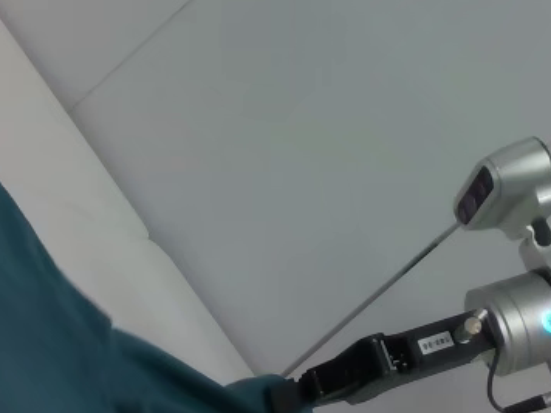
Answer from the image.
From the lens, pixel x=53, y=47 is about 105 cm away.
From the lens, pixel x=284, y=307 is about 92 cm away.
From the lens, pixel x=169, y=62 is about 100 cm away.
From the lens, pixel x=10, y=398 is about 47 cm away.
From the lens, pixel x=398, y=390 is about 88 cm away.
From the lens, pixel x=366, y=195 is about 91 cm away.
